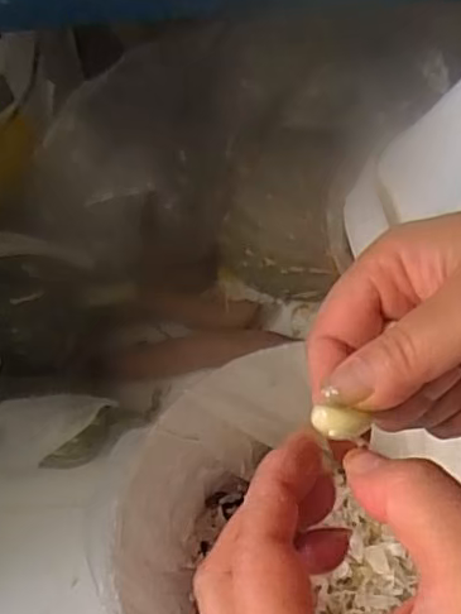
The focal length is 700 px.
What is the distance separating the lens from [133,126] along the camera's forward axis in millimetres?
620

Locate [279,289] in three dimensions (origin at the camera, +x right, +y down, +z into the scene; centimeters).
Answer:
(4.7, -1.5, 66.2)

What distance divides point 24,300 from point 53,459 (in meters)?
0.147

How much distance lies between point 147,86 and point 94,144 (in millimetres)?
69

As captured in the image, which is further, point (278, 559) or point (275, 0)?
point (275, 0)

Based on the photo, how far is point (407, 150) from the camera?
1.661 feet

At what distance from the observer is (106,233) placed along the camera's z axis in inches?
24.42

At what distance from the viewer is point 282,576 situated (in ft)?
0.547

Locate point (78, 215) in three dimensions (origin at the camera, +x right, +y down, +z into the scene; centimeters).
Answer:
(-12.5, -7.5, 60.3)

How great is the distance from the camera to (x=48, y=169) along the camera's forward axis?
23.15 inches

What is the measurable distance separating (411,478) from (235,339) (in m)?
0.537

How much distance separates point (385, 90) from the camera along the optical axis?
0.607 meters

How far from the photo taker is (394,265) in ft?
0.737

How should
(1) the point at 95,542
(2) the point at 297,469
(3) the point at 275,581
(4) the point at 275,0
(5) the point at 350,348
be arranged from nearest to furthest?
(3) the point at 275,581, (2) the point at 297,469, (5) the point at 350,348, (1) the point at 95,542, (4) the point at 275,0

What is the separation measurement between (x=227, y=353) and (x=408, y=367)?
507mm

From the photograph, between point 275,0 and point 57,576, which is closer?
point 275,0

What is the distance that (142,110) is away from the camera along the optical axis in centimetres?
62.0

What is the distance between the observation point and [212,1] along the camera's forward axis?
1.515ft

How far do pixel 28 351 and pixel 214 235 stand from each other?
0.197 meters

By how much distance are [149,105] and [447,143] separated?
268 millimetres

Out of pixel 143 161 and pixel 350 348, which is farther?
pixel 143 161

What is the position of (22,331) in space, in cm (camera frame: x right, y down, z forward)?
(-17.9, 2.3, 62.1)

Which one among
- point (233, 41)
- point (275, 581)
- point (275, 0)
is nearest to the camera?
point (275, 581)
